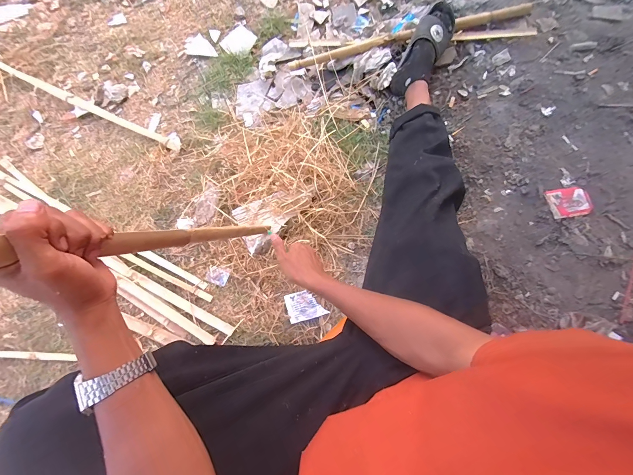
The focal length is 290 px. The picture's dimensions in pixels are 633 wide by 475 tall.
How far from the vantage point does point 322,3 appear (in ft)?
3.383

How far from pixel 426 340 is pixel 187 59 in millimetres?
1131

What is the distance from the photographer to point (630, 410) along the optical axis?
0.166 metres

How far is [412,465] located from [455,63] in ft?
3.489

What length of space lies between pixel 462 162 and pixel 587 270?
400mm

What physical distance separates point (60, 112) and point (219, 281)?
82.4cm

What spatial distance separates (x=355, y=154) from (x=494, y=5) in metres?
0.729

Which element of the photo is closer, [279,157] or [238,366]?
[238,366]

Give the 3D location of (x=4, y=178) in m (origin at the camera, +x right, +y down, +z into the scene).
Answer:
(-0.956, -0.181, 0.904)

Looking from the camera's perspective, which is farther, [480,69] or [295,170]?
[480,69]

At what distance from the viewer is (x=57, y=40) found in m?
1.061

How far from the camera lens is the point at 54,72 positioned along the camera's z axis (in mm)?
1023

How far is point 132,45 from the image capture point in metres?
1.034

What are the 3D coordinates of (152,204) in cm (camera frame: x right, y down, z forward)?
(-48.1, -9.6, 86.2)

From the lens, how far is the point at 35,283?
220 mm

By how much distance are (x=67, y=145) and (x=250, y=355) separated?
3.285 feet

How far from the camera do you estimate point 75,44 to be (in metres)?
1.053

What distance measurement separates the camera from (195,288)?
0.776m

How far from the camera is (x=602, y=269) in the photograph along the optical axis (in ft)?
2.382

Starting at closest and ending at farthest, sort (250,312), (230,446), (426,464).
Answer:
(426,464)
(230,446)
(250,312)

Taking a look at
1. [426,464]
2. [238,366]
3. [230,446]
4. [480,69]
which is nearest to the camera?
[426,464]

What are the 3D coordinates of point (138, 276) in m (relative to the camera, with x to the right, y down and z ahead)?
(-0.481, 0.105, 0.795)

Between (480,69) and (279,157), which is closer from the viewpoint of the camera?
(279,157)
